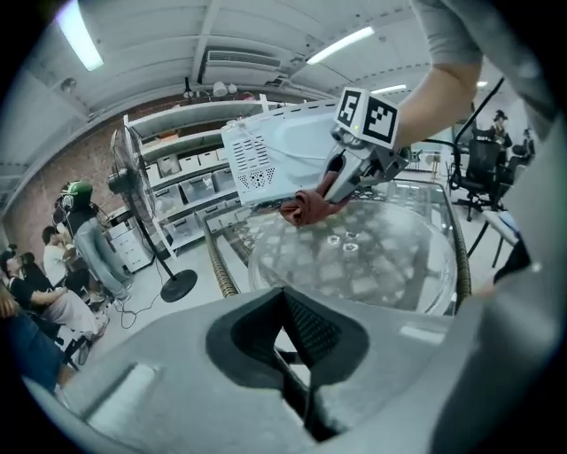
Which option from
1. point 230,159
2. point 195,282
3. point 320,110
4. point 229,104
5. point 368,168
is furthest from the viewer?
point 229,104

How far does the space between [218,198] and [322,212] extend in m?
1.830

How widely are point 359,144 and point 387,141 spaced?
41mm

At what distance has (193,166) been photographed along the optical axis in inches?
57.50

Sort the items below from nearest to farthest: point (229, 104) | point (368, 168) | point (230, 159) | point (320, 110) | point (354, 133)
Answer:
1. point (354, 133)
2. point (368, 168)
3. point (320, 110)
4. point (230, 159)
5. point (229, 104)

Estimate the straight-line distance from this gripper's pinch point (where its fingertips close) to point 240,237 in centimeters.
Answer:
22.1

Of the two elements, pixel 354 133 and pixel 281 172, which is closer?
pixel 354 133

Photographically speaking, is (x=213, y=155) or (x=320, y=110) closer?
(x=320, y=110)

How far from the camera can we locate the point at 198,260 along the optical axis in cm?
144.2

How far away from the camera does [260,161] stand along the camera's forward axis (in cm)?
34.7

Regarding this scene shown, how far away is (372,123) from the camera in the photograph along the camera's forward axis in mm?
124

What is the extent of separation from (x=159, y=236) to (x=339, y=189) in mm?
2244

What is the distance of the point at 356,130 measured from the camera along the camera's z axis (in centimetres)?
13.5

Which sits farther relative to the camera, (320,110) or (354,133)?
(320,110)

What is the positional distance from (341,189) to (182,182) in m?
1.831

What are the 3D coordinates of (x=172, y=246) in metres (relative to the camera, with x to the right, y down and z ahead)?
(-1.518, 0.320, 1.519)

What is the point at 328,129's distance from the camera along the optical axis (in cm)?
28.5

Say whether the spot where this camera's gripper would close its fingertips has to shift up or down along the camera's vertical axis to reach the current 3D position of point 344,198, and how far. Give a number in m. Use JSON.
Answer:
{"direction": "up", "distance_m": 0.099}

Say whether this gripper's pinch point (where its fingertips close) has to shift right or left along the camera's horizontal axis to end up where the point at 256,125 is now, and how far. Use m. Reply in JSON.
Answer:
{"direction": "left", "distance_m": 0.078}

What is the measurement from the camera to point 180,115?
4.110 ft

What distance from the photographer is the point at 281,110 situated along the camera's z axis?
0.285 m

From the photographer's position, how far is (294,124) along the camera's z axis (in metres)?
0.292

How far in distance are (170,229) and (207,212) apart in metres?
0.547

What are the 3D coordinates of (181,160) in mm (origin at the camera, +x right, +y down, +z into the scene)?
(-1271, -786, 1346)

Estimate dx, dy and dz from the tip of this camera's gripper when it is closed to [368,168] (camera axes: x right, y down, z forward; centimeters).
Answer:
(13.1, -14.2, 7.5)

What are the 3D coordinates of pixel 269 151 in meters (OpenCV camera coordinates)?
(-0.035, -0.194, 0.331)

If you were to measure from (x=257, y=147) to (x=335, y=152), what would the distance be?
0.689ft
